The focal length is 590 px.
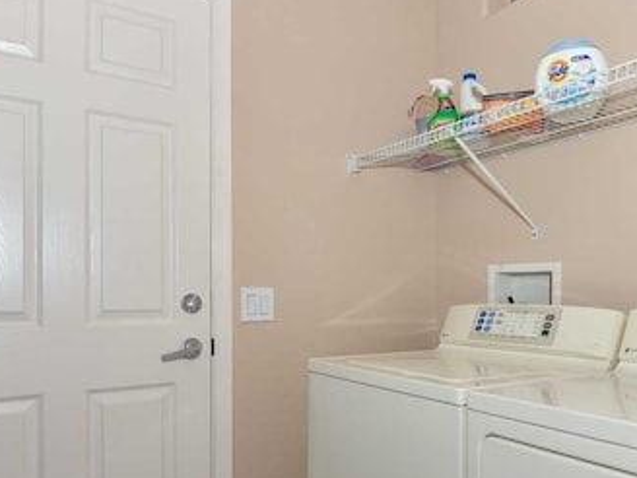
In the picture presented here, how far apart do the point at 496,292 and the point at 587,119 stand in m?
0.70

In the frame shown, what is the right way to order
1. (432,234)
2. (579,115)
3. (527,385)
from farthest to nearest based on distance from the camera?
(432,234)
(579,115)
(527,385)

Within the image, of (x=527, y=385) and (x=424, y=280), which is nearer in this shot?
(x=527, y=385)

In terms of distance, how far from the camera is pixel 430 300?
2.44m

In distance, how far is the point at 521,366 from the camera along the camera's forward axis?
5.07ft

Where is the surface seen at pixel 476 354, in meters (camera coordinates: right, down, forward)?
(0.50, 0.36, 1.77)

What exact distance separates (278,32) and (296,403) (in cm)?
132

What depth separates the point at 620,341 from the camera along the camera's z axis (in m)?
1.40

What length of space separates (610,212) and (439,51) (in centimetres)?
115

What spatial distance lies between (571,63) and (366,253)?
3.51ft

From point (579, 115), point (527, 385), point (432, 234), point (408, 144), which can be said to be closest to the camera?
point (527, 385)

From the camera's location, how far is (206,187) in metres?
2.04

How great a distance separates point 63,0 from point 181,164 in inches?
21.2

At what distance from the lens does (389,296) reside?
92.5 inches

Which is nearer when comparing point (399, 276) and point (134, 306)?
point (134, 306)

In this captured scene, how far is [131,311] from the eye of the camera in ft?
6.26

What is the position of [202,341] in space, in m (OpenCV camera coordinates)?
(-0.36, 0.34, 1.99)

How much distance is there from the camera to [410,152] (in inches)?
83.1

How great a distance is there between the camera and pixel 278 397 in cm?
210

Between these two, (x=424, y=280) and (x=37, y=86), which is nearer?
(x=37, y=86)

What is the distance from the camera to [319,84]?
2.29 metres

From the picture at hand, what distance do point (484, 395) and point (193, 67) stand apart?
146 centimetres

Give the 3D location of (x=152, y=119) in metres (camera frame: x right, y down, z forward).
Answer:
(-0.50, -0.36, 1.99)
